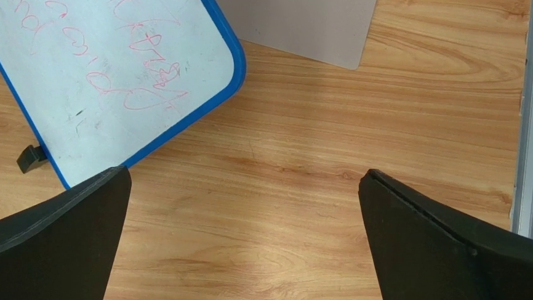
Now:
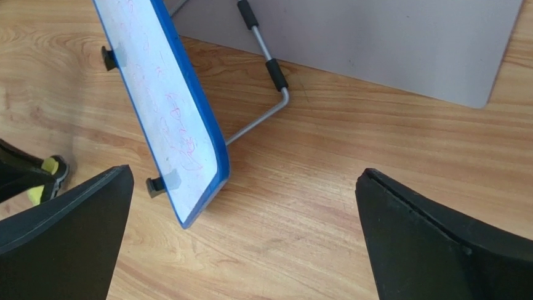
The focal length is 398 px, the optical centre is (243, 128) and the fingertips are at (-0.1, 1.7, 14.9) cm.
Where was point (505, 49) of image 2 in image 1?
[369, 26]
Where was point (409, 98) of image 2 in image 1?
[304, 61]
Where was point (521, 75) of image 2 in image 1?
[377, 47]
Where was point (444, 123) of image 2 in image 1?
[330, 81]
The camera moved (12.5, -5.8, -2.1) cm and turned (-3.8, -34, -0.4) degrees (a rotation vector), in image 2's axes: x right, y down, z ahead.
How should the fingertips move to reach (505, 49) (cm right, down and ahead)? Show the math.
Same point in image 1: (369, 26)
Lens distortion: small
Without the rotation = (369, 26) rotated by (3.8, 34, 0.4) degrees = (757, -65)
Disparity in x = 757 - 505 = 252 px
Pixels from centre = 757 - 243 = 514 px
Depth = (focal length * move right - pixels from centre * move ahead) / disparity = (398 * 12.5 - 514 * (-2.1)) / 252 = (4975 - (-1079.4)) / 252 = 6054.4 / 252 = 24.0 cm
Right of the camera ≈ 16.0 cm
Down from the camera ≈ -4.8 cm
From the fingertips = (right, down, depth) - fingertips = (16.0, -4.8, 24.0) - (-0.1, 1.7, 14.9) = (16.1, -6.5, 9.1) cm
Between the fingers? no
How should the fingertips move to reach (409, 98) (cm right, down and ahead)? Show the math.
Same point in image 1: (304, 61)
Lens distortion: small
Without the rotation = (304, 61) rotated by (3.8, 34, 0.4) degrees = (616, 6)
Disparity in x = 616 - 409 = 207 px
Pixels from centre = 616 - 243 = 373 px
Depth = (focal length * move right - pixels from centre * move ahead) / disparity = (398 * 12.5 - 373 * (-2.1)) / 207 = (4975 - (-783.3)) / 207 = 5758.3 / 207 = 27.8 cm
Right of the camera = (x - centre x) * depth / focal length = (409 - 243) * 27.8 / 398 = 11.6 cm
Down from the camera = (y - centre y) * depth / focal length = (98 - 128) * 27.8 / 398 = -2.1 cm
From the fingertips = (right, down, depth) - fingertips = (11.6, -2.1, 27.8) - (-0.1, 1.7, 14.9) = (11.7, -3.8, 12.9) cm
Between the fingers? no
